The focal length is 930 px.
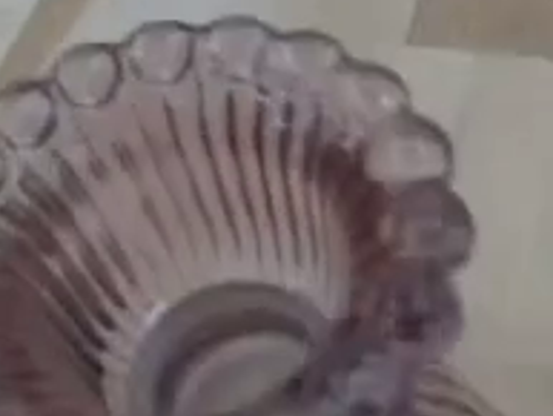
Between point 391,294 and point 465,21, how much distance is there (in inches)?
5.46

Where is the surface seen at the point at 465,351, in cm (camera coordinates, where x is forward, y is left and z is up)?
(14.5, -2.9, -2.2)

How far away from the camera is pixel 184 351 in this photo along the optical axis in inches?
3.23

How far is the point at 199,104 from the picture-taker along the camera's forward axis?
0.07 meters

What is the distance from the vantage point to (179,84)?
69 millimetres

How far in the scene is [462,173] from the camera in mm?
165

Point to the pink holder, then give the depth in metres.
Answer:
(199,351), 0.082 metres

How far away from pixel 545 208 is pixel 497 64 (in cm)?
3.4

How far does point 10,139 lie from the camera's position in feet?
0.22

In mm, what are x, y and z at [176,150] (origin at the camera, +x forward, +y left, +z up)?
(72, 8, 4)

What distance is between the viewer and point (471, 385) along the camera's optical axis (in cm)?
14.1

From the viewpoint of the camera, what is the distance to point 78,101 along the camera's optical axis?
68 millimetres

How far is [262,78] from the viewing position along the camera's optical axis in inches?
2.66
